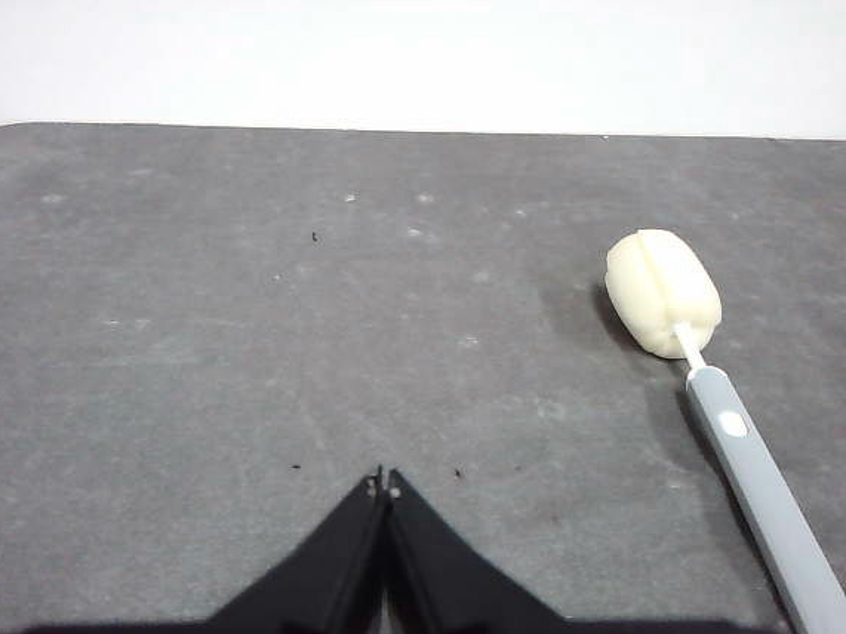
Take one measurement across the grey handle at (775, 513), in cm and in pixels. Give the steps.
True size ≈ 2.1 cm
Edge pixels: (752, 526), (796, 503)
Apparent size = √((796 − 752)² + (526 − 503)²) = 50 px
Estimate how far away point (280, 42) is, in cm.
65.8
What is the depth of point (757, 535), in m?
0.269
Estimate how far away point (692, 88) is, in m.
0.700
